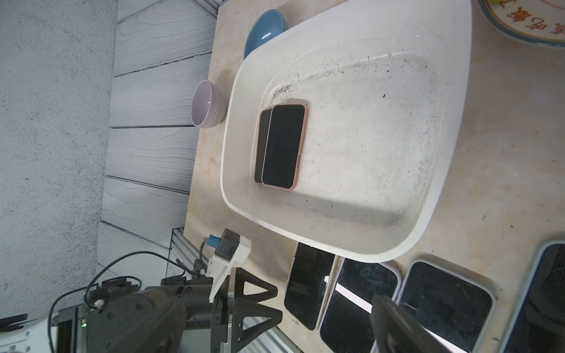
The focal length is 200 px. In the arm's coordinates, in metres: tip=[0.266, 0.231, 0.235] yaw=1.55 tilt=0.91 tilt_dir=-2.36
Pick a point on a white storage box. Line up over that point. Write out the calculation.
White storage box: pixel (452, 122)
Going straight down, the gripper lands at: (377, 251)
Gap right in the picture: about 0.065 m
Gap up in the picture: about 0.106 m
Picture right, in the arm's axes = (cos(yaw), sin(yaw)) = (cos(1.55), sin(1.55)) = (0.021, 1.000)
Picture up, in the arm's axes = (-sin(yaw), cos(yaw)) = (-1.000, 0.021)
Move = gap right * picture right + gap up * picture up = 0.065 * (0.021, 1.000) + 0.106 * (-1.000, 0.021) = (-0.105, 0.067) m
Target = tip + move = (0.266, 0.231) + (-0.105, 0.067) = (0.161, 0.298) m
Distance to move = sqrt((-0.105)^2 + 0.067^2) = 0.125 m
Lined up before moving (within 0.02 m)? 0.125 >= 0.02, so no
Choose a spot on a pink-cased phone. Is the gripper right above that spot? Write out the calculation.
Pink-cased phone: pixel (282, 145)
Going straight down, the gripper lands at: (377, 251)
Gap right in the picture: about -0.181 m
Gap up in the picture: about 0.153 m
Picture right, in the arm's axes = (cos(yaw), sin(yaw)) = (cos(1.55), sin(1.55)) = (0.021, 1.000)
Picture up, in the arm's axes = (-sin(yaw), cos(yaw)) = (-1.000, 0.021)
Move = gap right * picture right + gap up * picture up = -0.181 * (0.021, 1.000) + 0.153 * (-1.000, 0.021) = (-0.157, -0.178) m
Target = tip + move = (0.266, 0.231) + (-0.157, -0.178) = (0.109, 0.053) m
Distance to move = sqrt((-0.157)^2 + (-0.178)^2) = 0.237 m
Lined up (within 0.02 m)? 0.237 >= 0.02, so no
